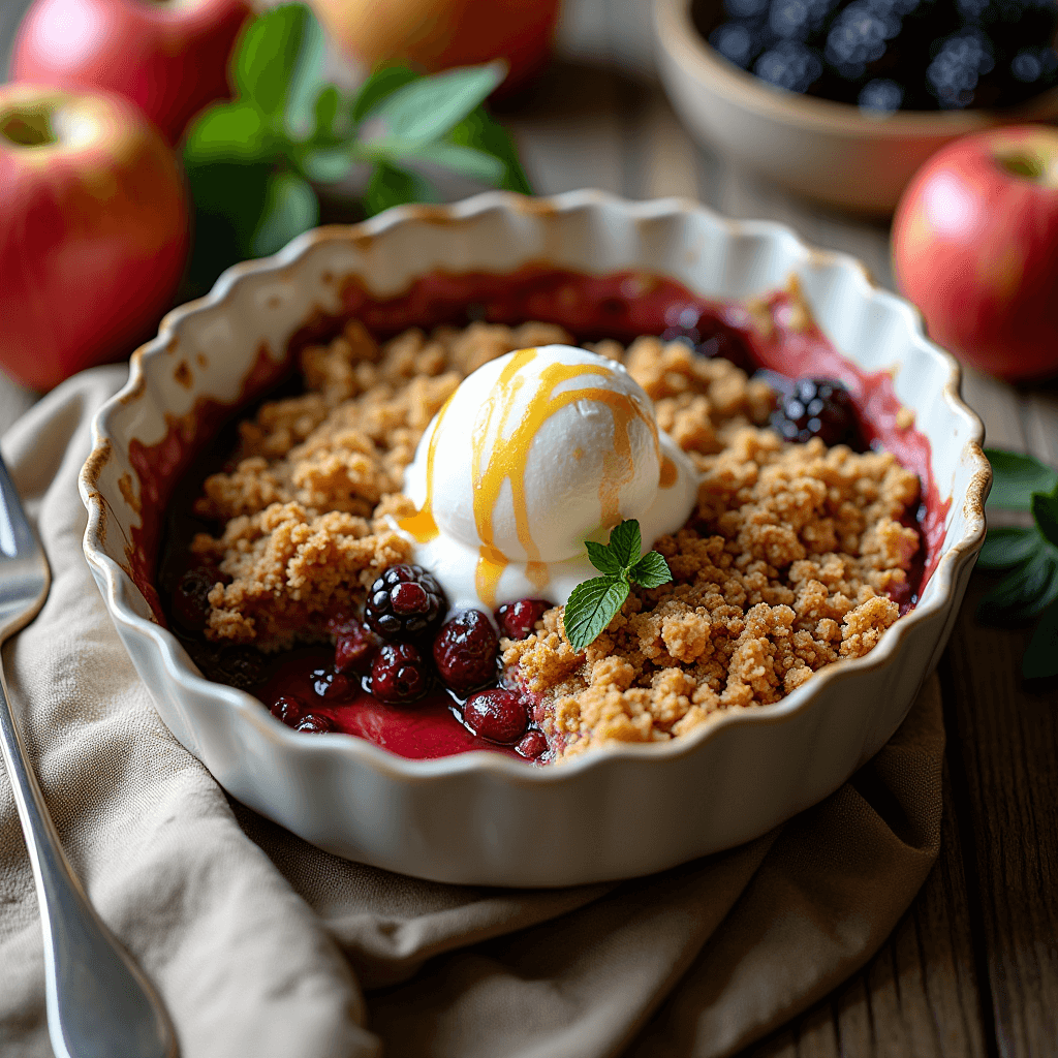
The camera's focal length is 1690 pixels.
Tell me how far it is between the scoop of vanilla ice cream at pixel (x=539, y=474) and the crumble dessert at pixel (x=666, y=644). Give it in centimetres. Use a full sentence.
The scoop of vanilla ice cream at pixel (x=539, y=474) and the crumble dessert at pixel (x=666, y=644) are 5.0 centimetres apart.
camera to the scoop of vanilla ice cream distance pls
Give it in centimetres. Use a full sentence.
The distance from the camera to the scoop of vanilla ice cream is 39.2 centimetres.
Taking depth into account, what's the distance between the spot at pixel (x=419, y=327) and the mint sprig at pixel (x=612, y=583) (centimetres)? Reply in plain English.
Straight-line distance, the spot at pixel (x=419, y=327) to the mint sprig at pixel (x=612, y=583): 13.2 centimetres.
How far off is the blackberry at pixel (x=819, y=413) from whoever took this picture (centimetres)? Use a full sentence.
In this image, the depth of the blackberry at pixel (x=819, y=413) is roughly 43.8 centimetres.
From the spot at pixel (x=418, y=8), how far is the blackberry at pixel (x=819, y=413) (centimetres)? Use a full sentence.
The spot at pixel (x=418, y=8) and the blackberry at pixel (x=819, y=413) are 22.6 centimetres apart.
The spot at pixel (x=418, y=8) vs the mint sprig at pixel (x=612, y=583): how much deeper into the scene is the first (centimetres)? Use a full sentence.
The additional distance from the camera to the spot at pixel (x=418, y=8), beyond the mint sprig at pixel (x=612, y=583), is 18.7 centimetres.
